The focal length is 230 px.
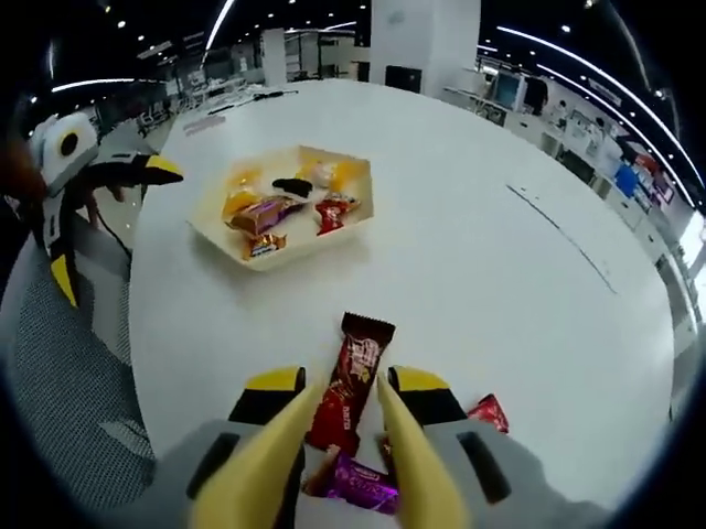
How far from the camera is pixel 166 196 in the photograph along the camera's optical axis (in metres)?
0.293

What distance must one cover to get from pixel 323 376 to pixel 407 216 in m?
0.190

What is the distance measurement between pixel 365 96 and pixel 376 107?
0.228 m

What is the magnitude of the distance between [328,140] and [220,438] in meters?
0.457

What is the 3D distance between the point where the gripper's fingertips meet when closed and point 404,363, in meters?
0.040

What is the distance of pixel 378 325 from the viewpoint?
0.156 meters

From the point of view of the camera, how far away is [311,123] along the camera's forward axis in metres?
0.474

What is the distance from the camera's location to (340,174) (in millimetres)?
262

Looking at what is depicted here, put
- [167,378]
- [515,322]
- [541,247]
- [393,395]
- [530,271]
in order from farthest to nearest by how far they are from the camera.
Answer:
1. [541,247]
2. [530,271]
3. [515,322]
4. [167,378]
5. [393,395]

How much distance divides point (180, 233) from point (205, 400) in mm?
208

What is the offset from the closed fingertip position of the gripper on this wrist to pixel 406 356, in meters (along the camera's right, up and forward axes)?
(0.030, -0.009, 0.029)

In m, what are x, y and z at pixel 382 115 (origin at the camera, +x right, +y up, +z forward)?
(0.092, 0.426, 0.546)

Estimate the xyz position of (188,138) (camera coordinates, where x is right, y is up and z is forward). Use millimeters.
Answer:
(-497, 399, 507)

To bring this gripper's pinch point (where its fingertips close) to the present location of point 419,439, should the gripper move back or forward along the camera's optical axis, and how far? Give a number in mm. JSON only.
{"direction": "back", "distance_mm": 77}

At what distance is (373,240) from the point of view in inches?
8.96

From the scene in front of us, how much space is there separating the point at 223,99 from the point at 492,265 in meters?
1.399

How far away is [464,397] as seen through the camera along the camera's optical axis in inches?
5.27

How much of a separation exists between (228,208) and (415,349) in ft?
0.793

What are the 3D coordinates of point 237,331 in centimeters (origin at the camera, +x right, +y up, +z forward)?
(-8.8, -5.1, 16.4)

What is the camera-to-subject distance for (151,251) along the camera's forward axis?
216 mm

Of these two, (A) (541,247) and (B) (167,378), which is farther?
(A) (541,247)

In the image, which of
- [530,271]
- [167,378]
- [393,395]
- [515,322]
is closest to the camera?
[393,395]

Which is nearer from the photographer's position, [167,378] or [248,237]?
[167,378]

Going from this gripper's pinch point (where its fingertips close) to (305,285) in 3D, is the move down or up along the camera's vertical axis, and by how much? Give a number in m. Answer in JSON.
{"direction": "up", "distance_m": 0.040}

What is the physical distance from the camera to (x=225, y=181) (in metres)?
0.260

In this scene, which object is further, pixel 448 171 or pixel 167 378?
pixel 448 171

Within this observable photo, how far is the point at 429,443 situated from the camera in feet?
0.160
